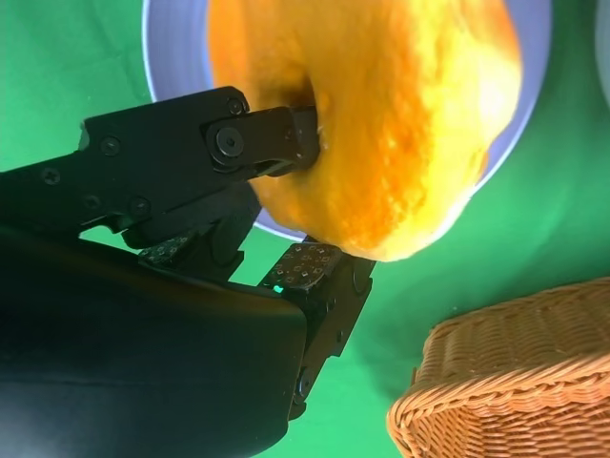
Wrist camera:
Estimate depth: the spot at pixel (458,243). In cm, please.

Looks like 25.1 cm.

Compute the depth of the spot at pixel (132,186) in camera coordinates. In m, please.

0.070 m from the camera.

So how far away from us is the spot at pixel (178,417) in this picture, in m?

Its depth is about 0.059 m.

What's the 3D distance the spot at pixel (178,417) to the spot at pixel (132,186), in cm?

That's roughly 4.2 cm.

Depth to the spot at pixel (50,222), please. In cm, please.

It's roughly 6.2 cm from the lens.

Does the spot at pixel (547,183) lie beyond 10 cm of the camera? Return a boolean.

True

